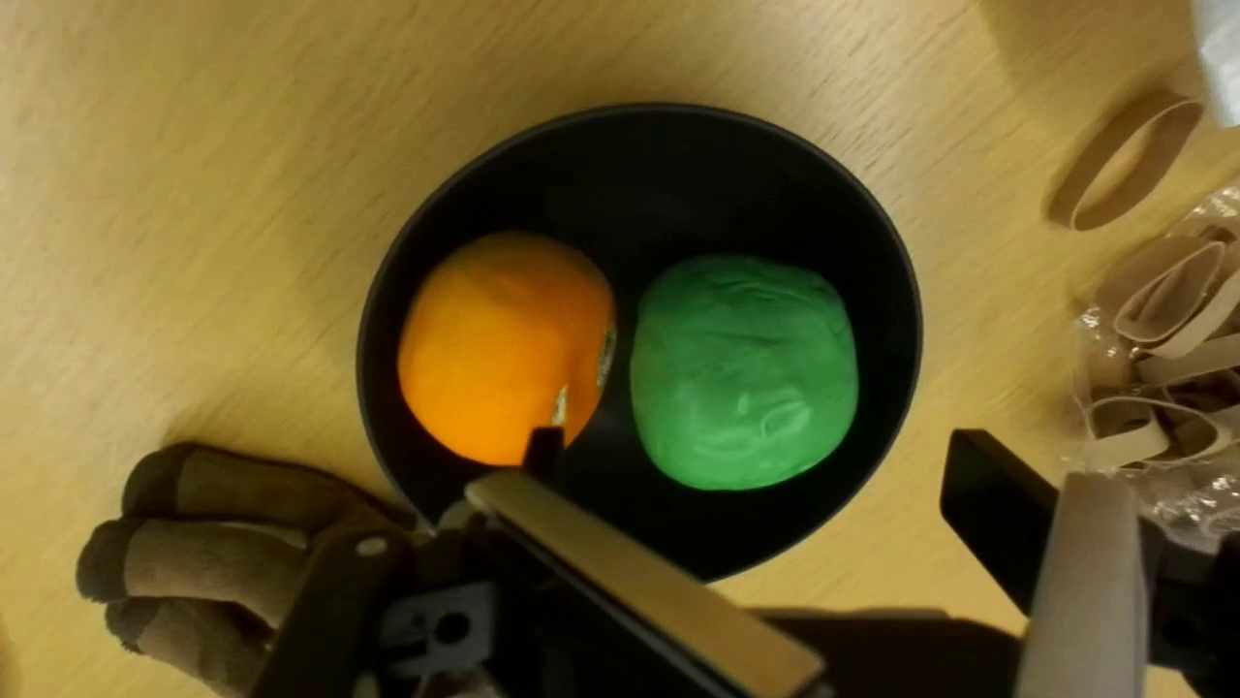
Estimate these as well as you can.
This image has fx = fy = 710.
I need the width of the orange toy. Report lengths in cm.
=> 6.5
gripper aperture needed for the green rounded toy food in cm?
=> 7.1
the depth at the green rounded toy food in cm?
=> 21.1
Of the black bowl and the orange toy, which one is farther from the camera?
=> black bowl
